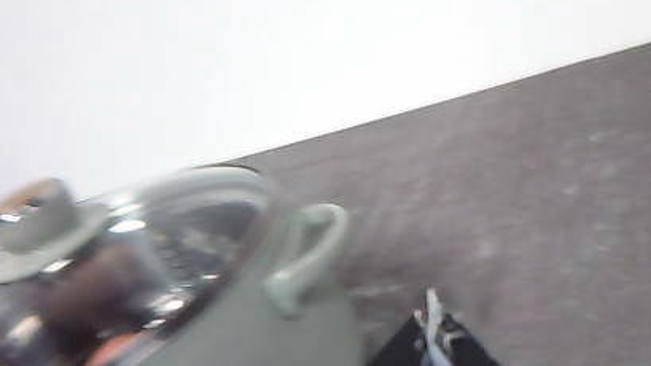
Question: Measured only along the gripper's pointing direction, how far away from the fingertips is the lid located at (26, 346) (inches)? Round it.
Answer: around 11 inches

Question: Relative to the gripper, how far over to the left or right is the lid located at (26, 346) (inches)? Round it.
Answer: 10 inches to the left

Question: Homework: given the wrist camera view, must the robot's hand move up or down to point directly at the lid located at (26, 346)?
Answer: down

